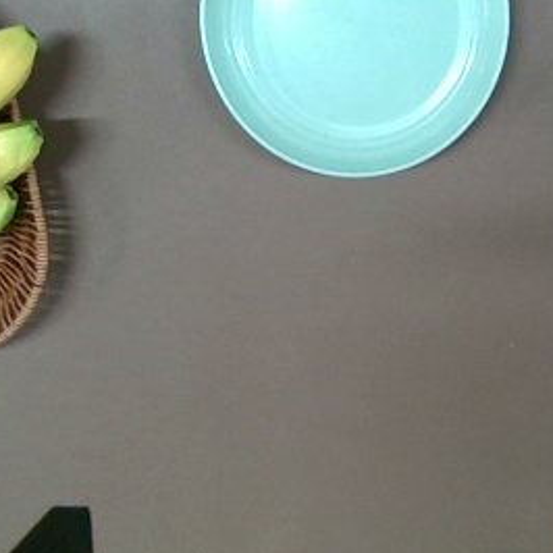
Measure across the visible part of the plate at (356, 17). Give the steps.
Physical size ≈ 20.0 cm
Edge pixels: (200, 17), (510, 17)
Size in the image = 510 - 200 = 310 px
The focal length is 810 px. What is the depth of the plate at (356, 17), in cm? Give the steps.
Depth = focal length × physical size / size in the image = 810 × 20.0 / 310 = 52.3 cm
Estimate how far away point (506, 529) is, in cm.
66.6
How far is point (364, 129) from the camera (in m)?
0.55
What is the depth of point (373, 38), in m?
0.54
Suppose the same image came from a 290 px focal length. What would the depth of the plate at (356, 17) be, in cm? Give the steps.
Depth = focal length × physical size / size in the image = 290 × 20.0 / 310 = 18.7 cm
